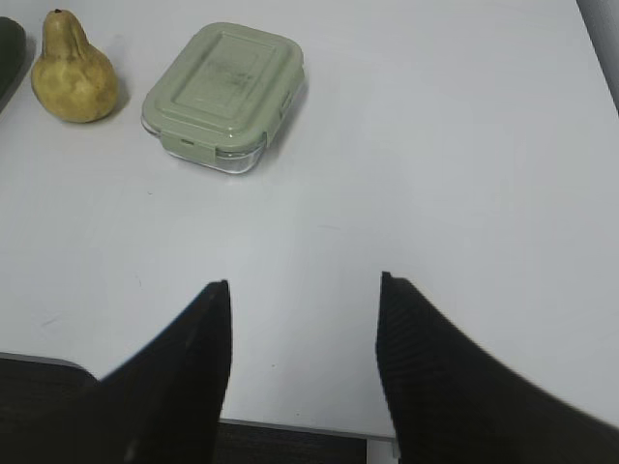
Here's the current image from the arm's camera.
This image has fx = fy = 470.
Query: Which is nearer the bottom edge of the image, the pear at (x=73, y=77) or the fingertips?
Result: The fingertips are nearer the bottom of the image than the pear at (x=73, y=77).
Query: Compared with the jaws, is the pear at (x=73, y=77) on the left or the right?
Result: Left, as far as I can tell.
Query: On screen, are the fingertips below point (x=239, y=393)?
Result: No.
